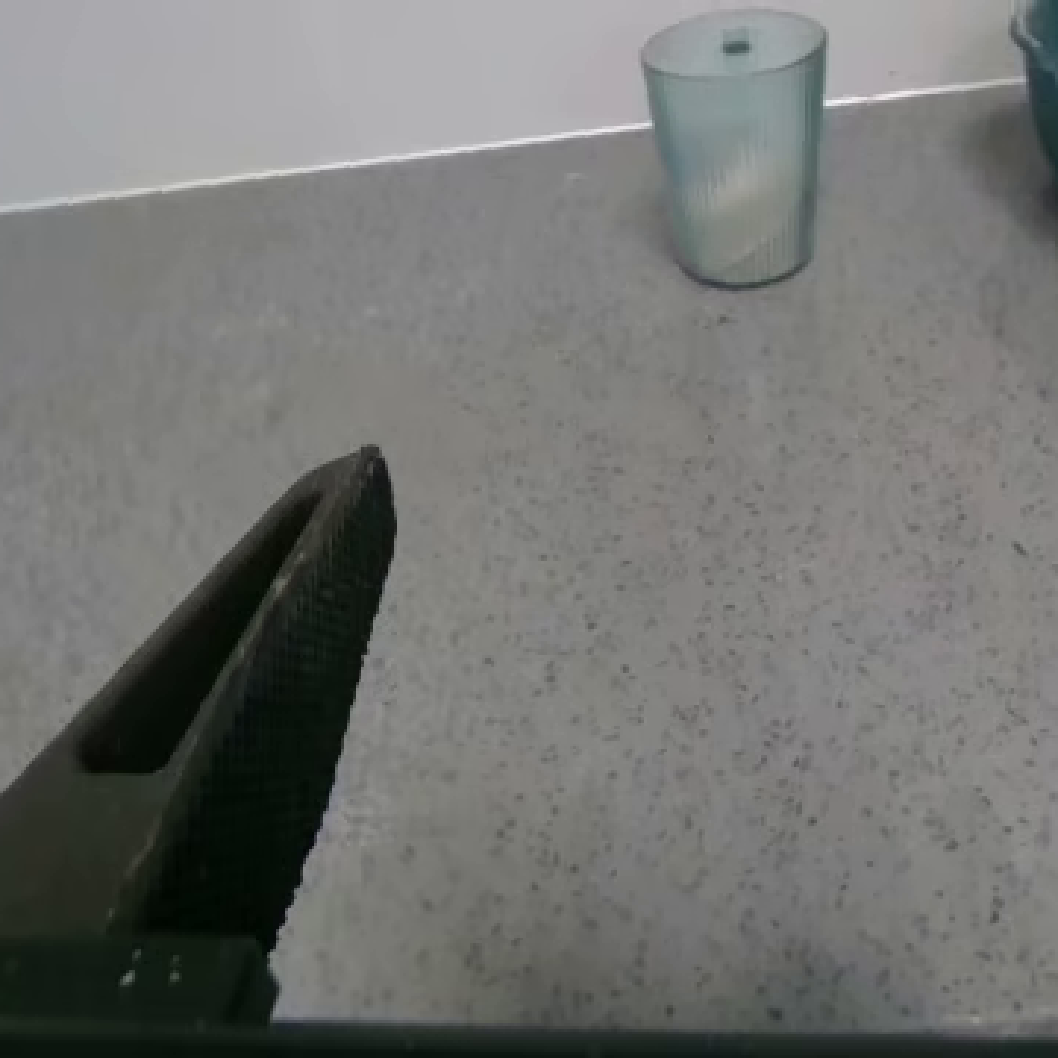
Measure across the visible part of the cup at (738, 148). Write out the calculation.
Physical size ≈ 7.3 cm
Endpoints: (659, 148), (818, 148)
Size in the image = 818 − 659 = 159 px
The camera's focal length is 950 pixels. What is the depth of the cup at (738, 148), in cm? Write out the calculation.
Depth = focal length × physical size / size in the image = 950 × 7.3 / 159 = 43.6 cm
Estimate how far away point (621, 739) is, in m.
0.304
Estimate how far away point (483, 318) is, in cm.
48.7
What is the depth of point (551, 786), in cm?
29.5
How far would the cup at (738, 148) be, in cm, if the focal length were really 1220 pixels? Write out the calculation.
Depth = focal length × physical size / size in the image = 1220 × 7.3 / 159 = 56.0 cm
